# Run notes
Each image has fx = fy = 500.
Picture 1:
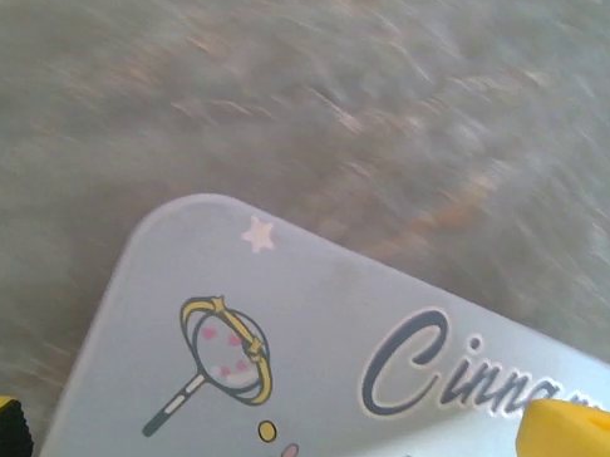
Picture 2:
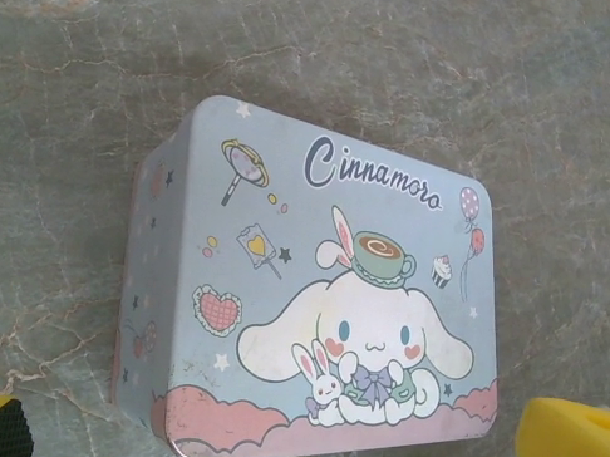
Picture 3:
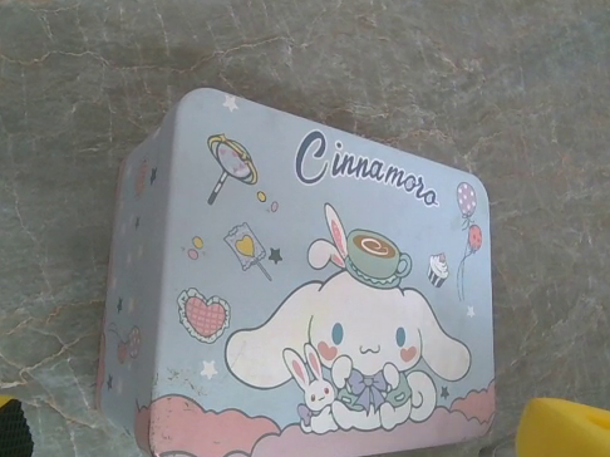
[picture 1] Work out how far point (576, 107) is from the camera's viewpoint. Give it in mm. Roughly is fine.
I'd estimate 211 mm.

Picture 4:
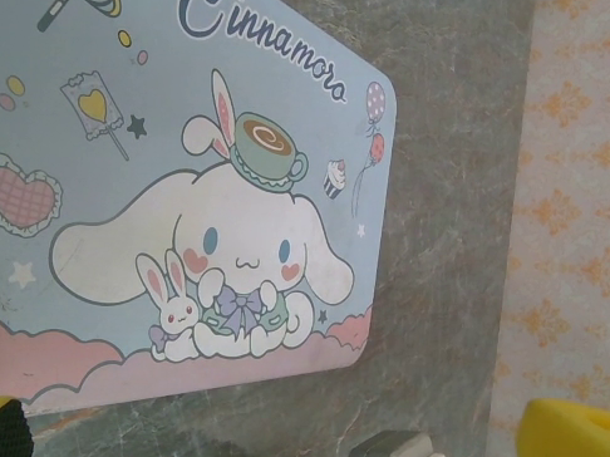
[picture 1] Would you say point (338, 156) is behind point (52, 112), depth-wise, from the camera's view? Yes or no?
Yes.

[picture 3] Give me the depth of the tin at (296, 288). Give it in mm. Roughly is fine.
Looks like 181 mm.

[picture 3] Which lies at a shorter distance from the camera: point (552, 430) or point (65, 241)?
Point (552, 430), I think.

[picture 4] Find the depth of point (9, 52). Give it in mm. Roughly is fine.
Somewhere near 99 mm.

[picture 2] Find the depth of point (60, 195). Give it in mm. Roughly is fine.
About 211 mm from the camera.

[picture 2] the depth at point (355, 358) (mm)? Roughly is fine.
It's about 200 mm away.

